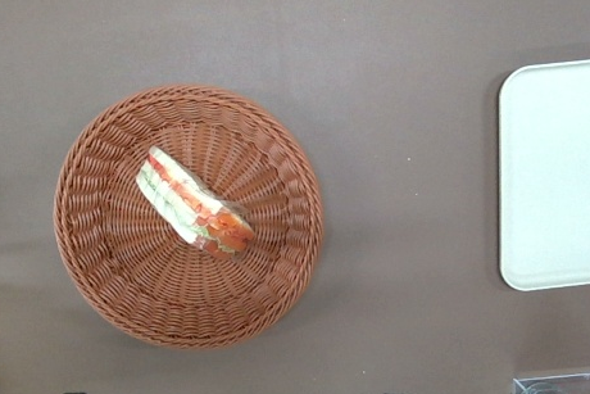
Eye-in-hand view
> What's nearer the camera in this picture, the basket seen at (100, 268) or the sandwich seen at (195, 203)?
Should be the sandwich.
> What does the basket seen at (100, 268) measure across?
My estimate is 29.3 cm.
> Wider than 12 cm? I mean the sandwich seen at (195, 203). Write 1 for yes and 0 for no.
0
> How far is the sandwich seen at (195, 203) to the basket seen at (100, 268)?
Looks like 17.8 cm.
